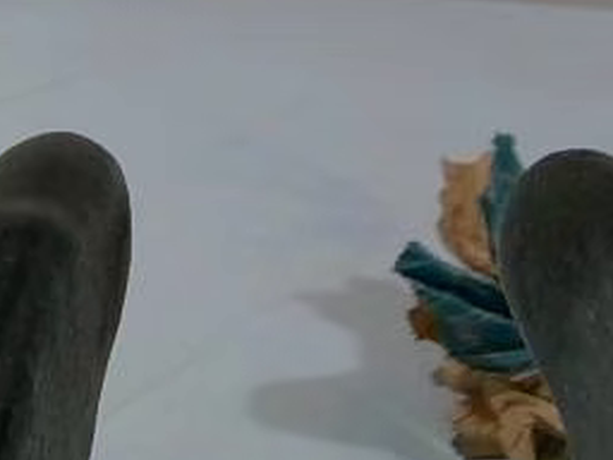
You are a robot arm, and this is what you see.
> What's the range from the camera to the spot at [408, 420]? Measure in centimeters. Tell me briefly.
Around 30.0cm.
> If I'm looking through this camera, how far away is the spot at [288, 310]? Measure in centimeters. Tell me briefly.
Maybe 34.6cm.
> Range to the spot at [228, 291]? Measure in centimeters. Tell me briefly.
The spot at [228, 291] sits about 35.3cm away.
